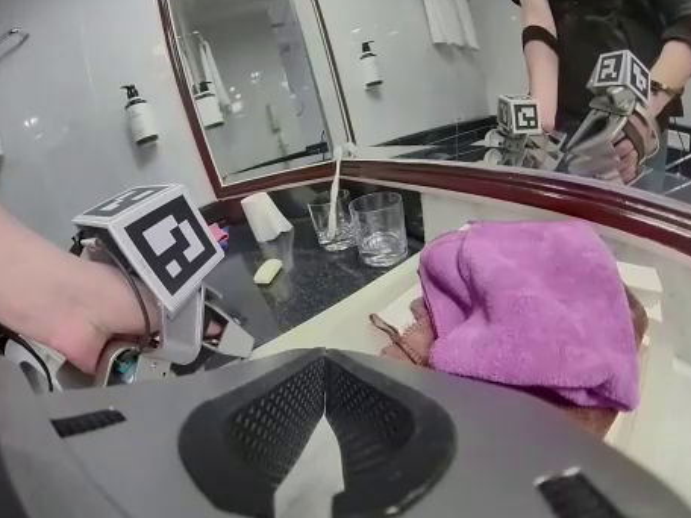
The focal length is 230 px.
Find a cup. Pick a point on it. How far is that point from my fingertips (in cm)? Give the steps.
Where the fingertips would meet: at (315, 339), depth ≈ 10.7 cm
Cup: at (378, 215), depth ≈ 30.0 cm
Ahead = object depth − fingertip depth = 30.0 − 10.7 = 19.3 cm
Right of the fingertips ≈ 7.2 cm
Down from the fingertips ≈ -7.5 cm
Total distance = √(ahead² + right² + down²) = √(19.3² + 7.2² + (-7.5)²) = 21.9 cm
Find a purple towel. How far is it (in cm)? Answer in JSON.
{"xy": [526, 300], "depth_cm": 9.4}
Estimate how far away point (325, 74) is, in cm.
71.4
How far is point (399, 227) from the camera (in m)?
0.311
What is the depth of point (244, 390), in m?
0.060
